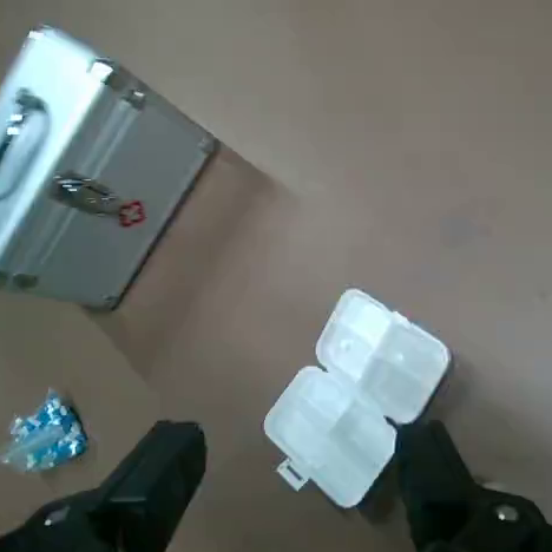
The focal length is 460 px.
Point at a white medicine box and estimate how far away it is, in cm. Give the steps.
Location: (386, 366)
Opposite edges: (296, 489), (404, 317)
Size in pixels = sqrt((404 - 296)^2 + (489 - 317)^2) = 203 px
Real size: about 16.3 cm
Depth = focal length * real size / size in pixels = 460 * 16.3 / 203 = 36.9 cm
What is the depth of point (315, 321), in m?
0.436
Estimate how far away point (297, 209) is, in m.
0.474
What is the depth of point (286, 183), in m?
0.488
